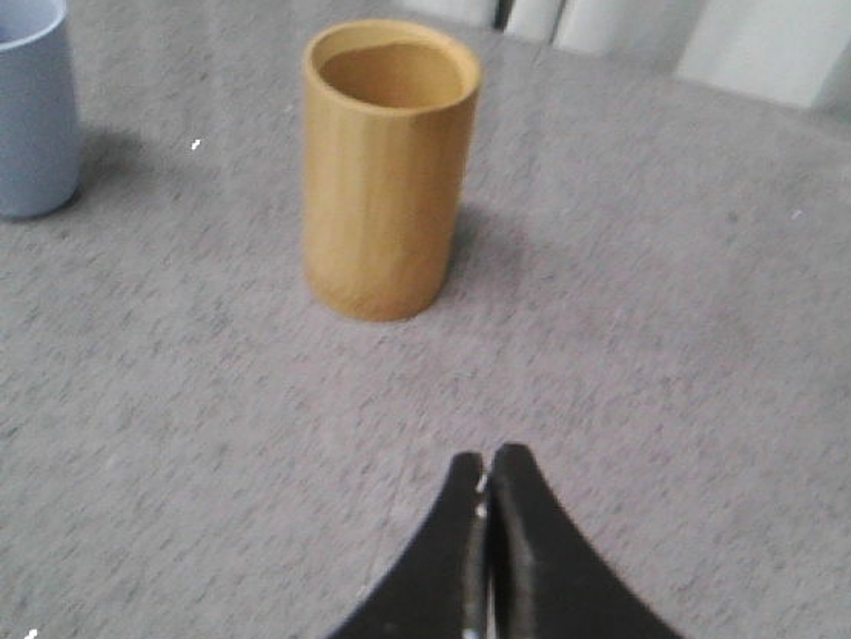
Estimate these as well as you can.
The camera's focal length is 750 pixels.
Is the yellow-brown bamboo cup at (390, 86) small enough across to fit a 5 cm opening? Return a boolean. false
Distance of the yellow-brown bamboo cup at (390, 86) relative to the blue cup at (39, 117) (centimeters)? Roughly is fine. ~17 cm
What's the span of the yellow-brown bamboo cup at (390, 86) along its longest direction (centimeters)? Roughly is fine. Looks like 15 cm.
